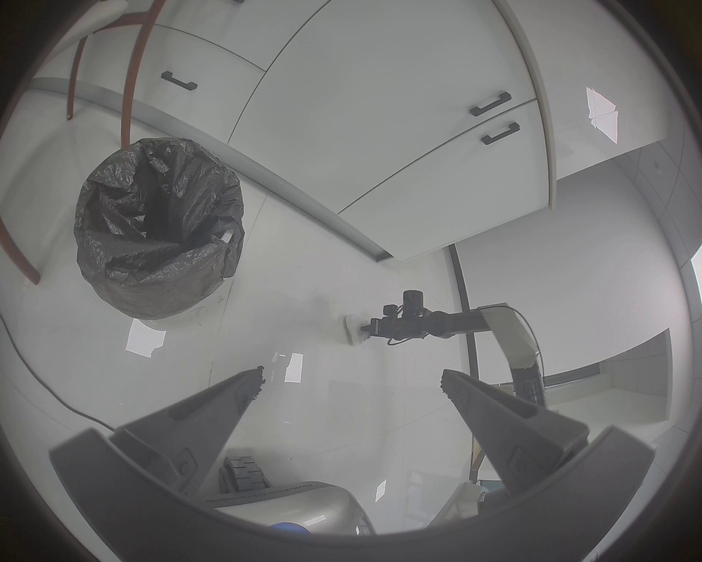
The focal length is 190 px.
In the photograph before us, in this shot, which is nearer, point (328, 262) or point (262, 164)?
point (262, 164)

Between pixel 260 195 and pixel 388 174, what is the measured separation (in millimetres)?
401

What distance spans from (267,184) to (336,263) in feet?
1.223

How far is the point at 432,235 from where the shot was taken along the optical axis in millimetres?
675

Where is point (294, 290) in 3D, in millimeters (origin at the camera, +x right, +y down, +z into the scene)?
(-167, 25, 550)

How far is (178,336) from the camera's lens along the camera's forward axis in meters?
0.300

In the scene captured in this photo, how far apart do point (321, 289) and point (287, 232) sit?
218 millimetres

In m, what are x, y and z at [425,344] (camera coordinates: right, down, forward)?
(0.456, 0.380, 1.084)

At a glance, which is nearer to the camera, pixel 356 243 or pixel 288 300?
pixel 288 300

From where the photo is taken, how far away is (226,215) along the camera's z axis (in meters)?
0.221

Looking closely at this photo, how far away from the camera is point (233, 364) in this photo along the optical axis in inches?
14.54

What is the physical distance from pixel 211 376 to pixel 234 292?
0.665ft

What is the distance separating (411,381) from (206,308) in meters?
0.921

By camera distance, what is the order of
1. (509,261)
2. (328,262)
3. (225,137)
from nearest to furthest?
(225,137), (328,262), (509,261)

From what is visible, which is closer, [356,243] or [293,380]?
[293,380]

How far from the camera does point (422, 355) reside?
102.1cm

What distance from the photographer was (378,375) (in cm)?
70.7

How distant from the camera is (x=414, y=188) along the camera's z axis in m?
0.499

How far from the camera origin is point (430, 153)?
397 mm

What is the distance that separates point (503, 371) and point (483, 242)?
62.24 inches

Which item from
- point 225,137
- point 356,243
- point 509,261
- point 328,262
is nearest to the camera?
point 225,137

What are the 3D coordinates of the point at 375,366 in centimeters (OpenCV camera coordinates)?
(9.8, 33.1, 70.7)

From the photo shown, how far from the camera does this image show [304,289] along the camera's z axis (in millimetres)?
579
